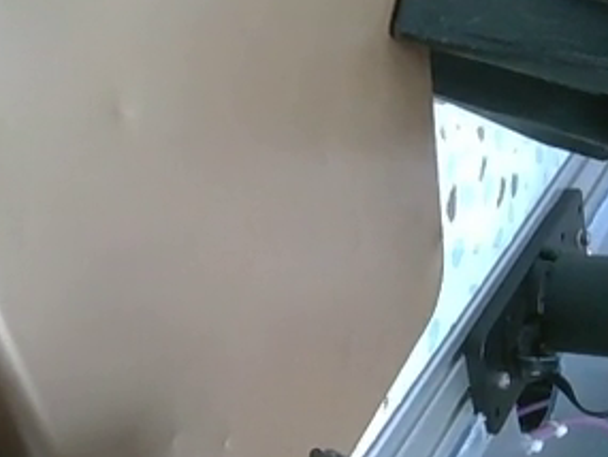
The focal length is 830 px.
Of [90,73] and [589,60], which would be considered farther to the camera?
[589,60]

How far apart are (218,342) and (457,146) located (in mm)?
308

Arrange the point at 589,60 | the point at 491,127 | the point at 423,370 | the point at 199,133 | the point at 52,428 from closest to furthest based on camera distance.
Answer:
the point at 52,428 → the point at 199,133 → the point at 589,60 → the point at 423,370 → the point at 491,127

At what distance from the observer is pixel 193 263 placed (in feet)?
0.531

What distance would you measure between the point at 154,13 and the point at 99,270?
1.86 inches

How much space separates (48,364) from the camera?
12.6 cm

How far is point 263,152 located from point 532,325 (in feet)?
1.263

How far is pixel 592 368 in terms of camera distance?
0.676m

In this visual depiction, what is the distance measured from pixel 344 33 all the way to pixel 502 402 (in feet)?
1.144

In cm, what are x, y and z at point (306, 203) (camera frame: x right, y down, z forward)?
(0.0, -0.5, 19.9)

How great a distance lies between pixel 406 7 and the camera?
23.7 cm

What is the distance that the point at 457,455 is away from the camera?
469 mm

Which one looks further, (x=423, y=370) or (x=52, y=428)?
(x=423, y=370)

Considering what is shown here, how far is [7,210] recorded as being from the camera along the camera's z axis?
123 mm

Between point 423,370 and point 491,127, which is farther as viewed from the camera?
point 491,127

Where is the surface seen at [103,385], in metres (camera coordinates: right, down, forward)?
(-0.034, 0.027, 0.137)

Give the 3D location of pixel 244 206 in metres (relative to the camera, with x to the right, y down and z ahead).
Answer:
(-0.013, -0.005, 0.177)

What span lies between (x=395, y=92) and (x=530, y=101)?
0.196 ft

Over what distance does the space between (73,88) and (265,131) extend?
0.057 m

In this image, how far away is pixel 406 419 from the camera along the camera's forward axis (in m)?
0.420

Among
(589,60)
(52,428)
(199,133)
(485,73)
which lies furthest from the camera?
(485,73)

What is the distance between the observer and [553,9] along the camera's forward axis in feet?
0.780

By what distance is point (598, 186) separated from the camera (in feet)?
2.249
